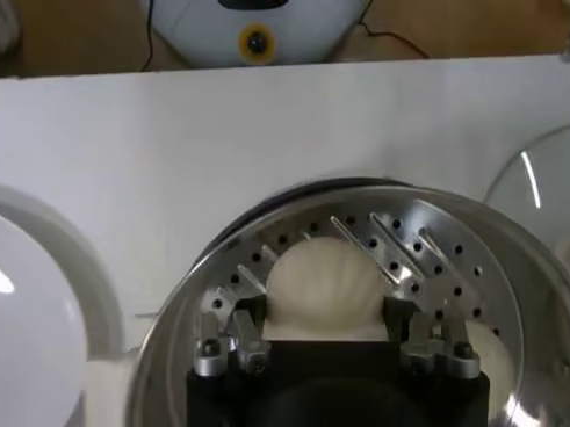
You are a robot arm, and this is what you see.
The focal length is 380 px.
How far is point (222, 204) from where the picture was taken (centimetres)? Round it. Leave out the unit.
42
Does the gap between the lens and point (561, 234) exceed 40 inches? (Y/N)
N
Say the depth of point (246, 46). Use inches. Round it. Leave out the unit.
35
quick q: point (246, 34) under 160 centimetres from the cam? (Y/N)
Y
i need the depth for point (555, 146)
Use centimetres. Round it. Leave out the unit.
43
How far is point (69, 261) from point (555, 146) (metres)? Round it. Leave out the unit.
0.57
